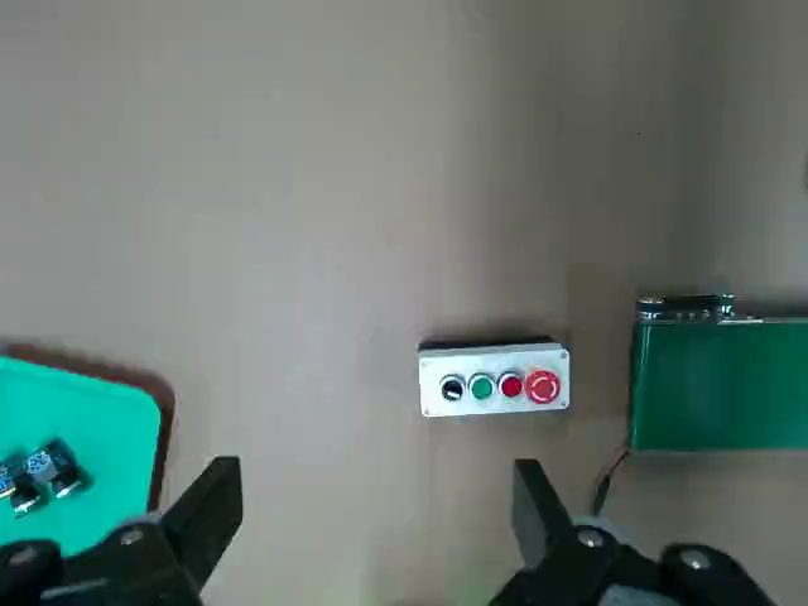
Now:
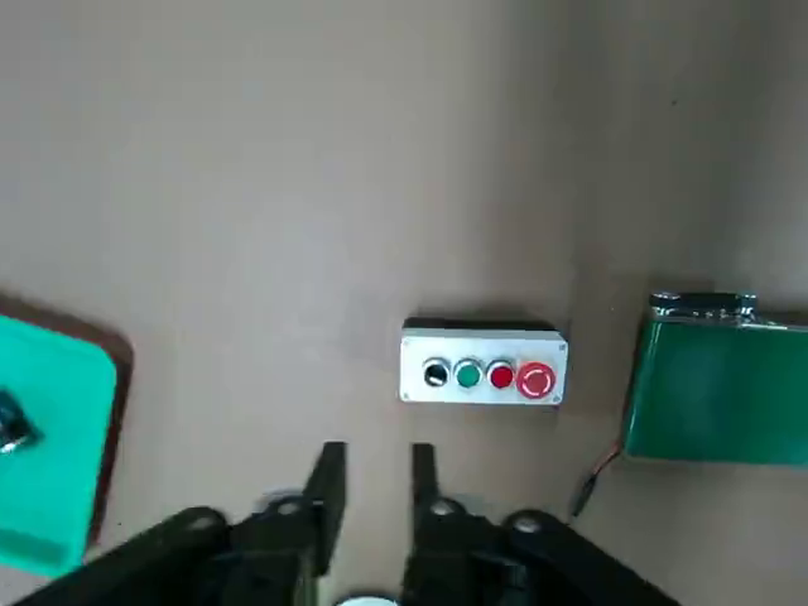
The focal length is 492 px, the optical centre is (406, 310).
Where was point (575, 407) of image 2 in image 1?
[581, 409]
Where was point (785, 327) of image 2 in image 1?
[762, 320]
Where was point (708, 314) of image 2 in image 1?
[692, 315]
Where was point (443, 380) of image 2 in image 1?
[460, 394]
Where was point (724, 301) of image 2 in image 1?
[704, 302]
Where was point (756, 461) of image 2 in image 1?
[753, 445]
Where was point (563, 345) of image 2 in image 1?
[565, 353]
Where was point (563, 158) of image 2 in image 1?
[547, 187]
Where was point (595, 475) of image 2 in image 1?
[609, 474]
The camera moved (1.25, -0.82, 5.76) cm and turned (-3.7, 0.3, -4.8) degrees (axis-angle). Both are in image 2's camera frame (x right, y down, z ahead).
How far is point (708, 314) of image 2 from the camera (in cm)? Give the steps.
Same point in image 1: (692, 315)
Lens distortion: small
With the camera's turn undone = (692, 315) rotated by (3.7, -0.3, 4.8) degrees = (688, 307)
Parallax in x = 688 − 708 = -20 px
Pixels from centre = 688 − 406 = 282 px
Depth = (focal length × move right − pixels from centre × move ahead) / parallax = (492 × 1.25 − 282 × 5.76) / (-20) = (615 − 1624.32) / (-20) = -1009.32 / (-20) = 50.5 cm
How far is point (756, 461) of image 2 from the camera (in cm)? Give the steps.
Same point in image 1: (753, 445)
Lens distortion: small
With the camera's turn undone = (753, 445) rotated by (3.7, -0.3, 4.8) degrees = (732, 439)
Parallax in x = 732 − 756 = -24 px
Pixels from centre = 732 − 406 = 326 px
Depth = (focal length × move right − pixels from centre × move ahead) / parallax = (492 × 1.25 − 326 × 5.76) / (-24) = (615 − 1877.76) / (-24) = -1262.76 / (-24) = 52.6 cm
